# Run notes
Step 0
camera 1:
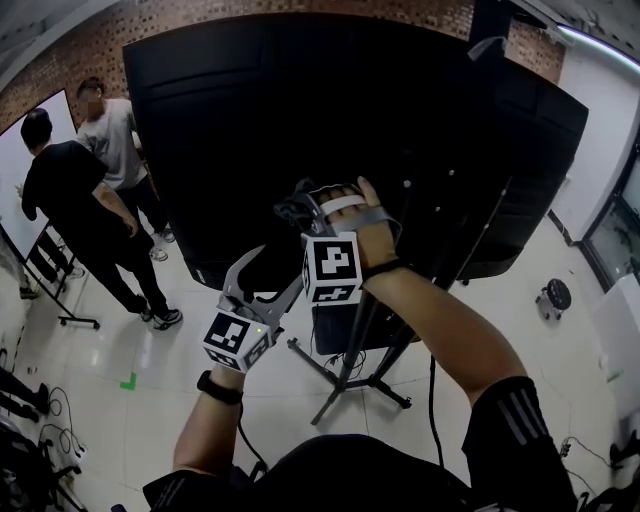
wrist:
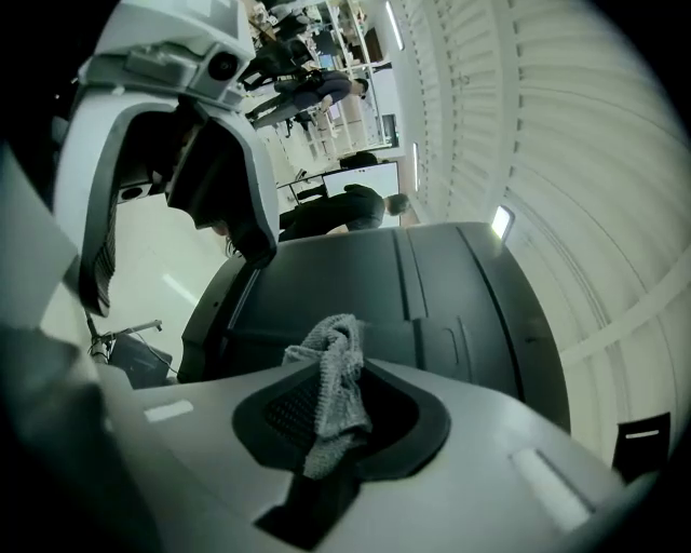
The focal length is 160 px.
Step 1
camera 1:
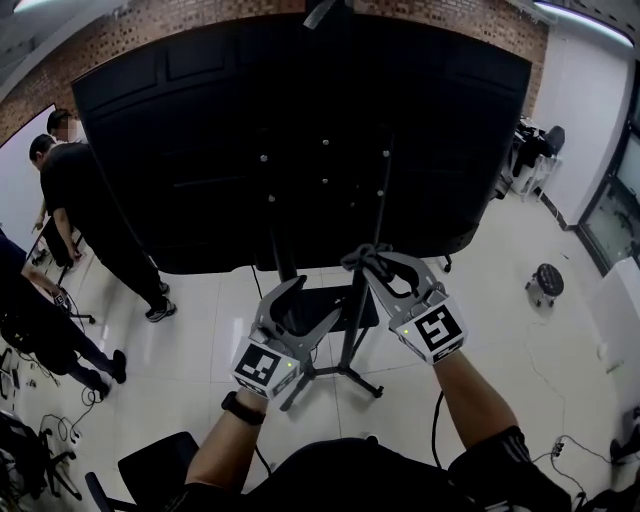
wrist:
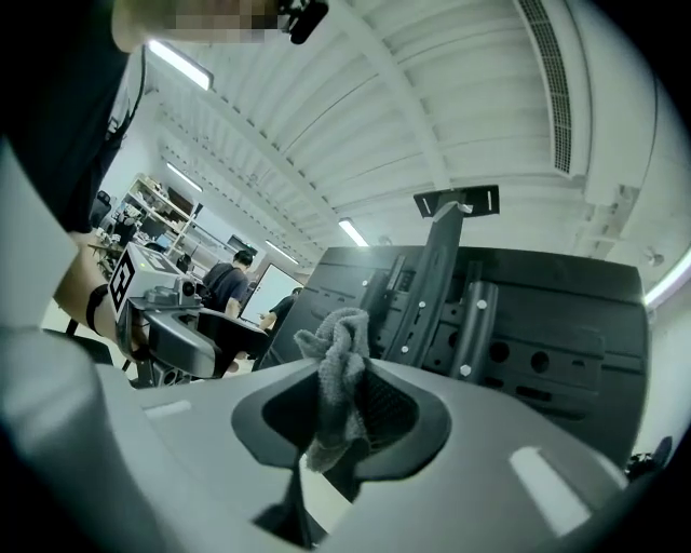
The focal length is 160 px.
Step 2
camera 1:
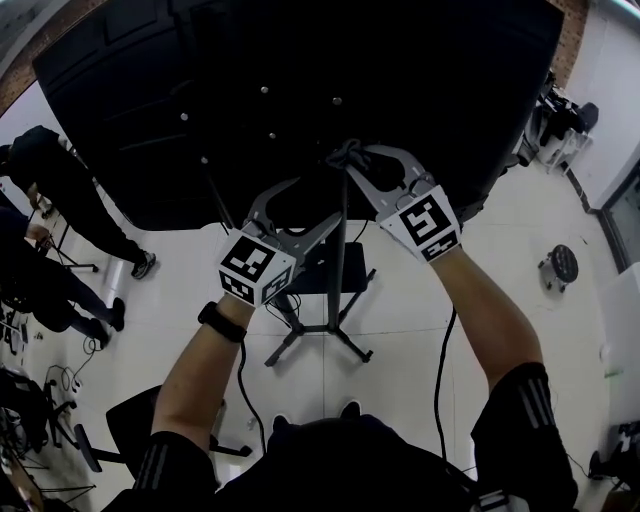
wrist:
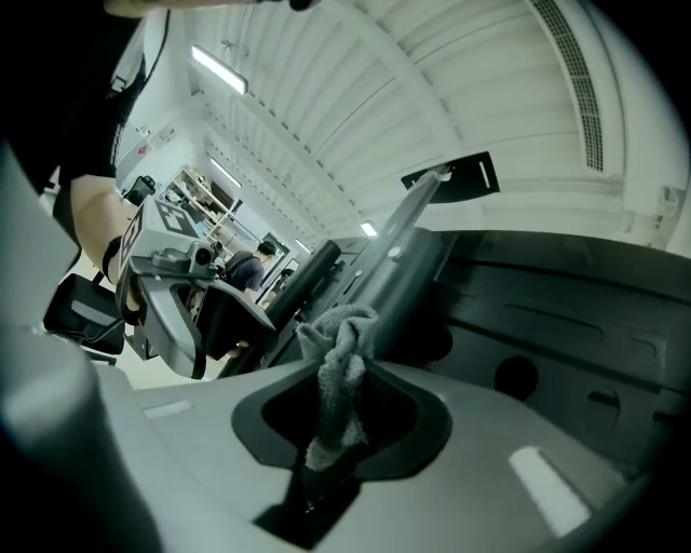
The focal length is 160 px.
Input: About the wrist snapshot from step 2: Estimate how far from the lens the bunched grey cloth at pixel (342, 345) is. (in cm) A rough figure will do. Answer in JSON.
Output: {"estimate_cm": 10}
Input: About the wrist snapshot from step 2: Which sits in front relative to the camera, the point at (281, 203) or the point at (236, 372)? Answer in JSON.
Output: {"estimate": "point at (236, 372)"}
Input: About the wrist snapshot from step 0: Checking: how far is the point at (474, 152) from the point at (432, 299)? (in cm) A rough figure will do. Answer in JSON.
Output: {"estimate_cm": 281}
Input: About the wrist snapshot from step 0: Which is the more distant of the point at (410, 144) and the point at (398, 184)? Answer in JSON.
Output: {"estimate": "point at (410, 144)"}
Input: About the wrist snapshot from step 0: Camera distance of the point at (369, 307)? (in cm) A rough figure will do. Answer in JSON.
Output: {"estimate_cm": 23}
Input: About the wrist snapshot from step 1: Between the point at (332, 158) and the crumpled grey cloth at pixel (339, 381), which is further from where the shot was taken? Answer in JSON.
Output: {"estimate": "point at (332, 158)"}
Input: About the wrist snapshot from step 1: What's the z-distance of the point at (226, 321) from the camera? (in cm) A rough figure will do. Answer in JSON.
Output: {"estimate_cm": 17}
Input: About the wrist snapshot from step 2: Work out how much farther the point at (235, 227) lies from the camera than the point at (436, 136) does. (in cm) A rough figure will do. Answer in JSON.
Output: {"estimate_cm": 336}
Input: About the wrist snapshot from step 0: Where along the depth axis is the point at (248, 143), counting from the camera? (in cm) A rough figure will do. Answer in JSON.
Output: {"estimate_cm": 8}
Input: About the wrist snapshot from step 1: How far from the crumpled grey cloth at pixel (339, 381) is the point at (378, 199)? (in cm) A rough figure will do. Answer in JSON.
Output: {"estimate_cm": 214}
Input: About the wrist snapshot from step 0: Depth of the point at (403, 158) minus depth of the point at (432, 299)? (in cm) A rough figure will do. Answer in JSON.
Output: {"estimate_cm": 343}
